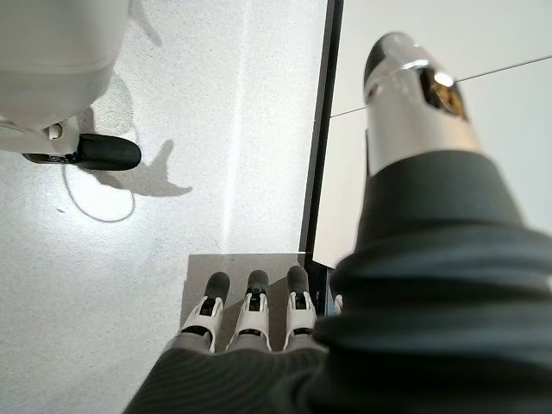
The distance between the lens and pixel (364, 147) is 63.0 cm.
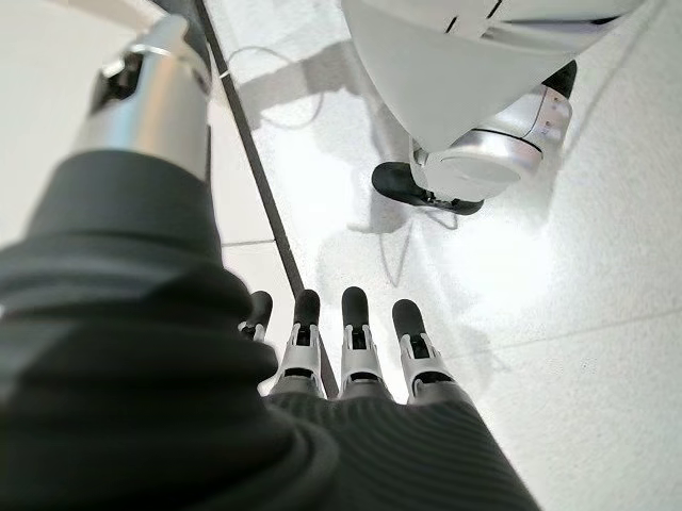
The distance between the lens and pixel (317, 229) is 66.2 cm.
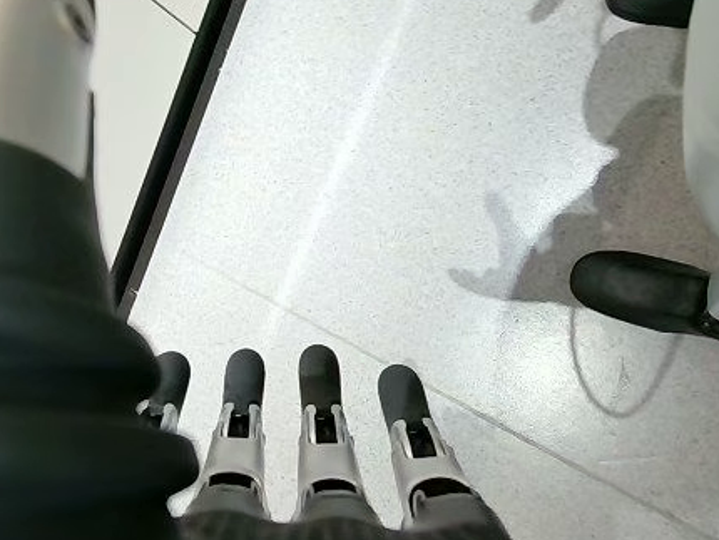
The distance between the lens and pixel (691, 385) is 61.8 cm.
